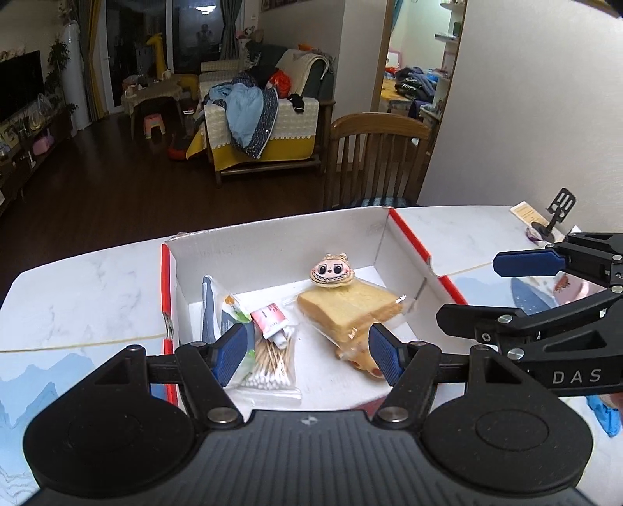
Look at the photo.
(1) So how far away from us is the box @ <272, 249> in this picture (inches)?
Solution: The box @ <272, 249> sits about 13.4 inches away.
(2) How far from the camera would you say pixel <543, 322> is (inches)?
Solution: The camera is 3.4 inches from pixel <543, 322>.
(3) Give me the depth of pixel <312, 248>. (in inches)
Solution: About 14.2 inches.
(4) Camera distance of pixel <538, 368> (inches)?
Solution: I'd say 3.0 inches.
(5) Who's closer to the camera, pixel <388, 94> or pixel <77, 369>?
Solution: Pixel <77, 369> is nearer.
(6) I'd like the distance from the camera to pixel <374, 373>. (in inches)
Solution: Pixel <374, 373> sits about 11.2 inches away.
